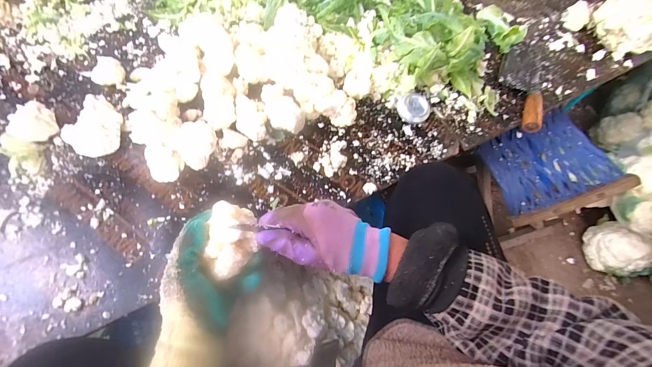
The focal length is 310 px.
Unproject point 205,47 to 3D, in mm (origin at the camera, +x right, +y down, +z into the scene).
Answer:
(-251, -282, 637)

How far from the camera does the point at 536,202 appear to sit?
64.5 centimetres

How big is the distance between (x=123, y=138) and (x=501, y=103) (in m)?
0.76

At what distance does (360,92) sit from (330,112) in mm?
92

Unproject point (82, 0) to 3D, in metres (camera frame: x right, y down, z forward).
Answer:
(-0.581, -0.437, 0.731)

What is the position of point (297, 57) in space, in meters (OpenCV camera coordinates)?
(-0.055, -0.247, 0.602)

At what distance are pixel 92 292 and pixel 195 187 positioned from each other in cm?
20.6

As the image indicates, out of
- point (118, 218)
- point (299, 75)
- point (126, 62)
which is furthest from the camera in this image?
point (126, 62)

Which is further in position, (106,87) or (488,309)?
(106,87)

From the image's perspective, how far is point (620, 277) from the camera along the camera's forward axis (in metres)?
0.85

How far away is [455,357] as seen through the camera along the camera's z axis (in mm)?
327

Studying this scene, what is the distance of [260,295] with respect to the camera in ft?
1.94

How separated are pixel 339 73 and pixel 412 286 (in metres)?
0.47

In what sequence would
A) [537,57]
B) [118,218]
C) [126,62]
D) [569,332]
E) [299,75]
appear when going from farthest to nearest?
[537,57], [126,62], [299,75], [118,218], [569,332]

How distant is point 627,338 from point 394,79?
1.714 ft

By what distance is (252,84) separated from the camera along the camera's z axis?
2.028 feet

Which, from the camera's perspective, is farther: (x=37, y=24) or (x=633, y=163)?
(x=633, y=163)

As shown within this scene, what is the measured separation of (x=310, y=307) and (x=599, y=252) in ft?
2.68

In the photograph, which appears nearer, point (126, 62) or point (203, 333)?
point (203, 333)

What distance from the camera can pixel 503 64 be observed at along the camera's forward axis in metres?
0.73

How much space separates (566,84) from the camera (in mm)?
713

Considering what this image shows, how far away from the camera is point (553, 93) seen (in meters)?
0.70

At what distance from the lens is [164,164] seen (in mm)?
503
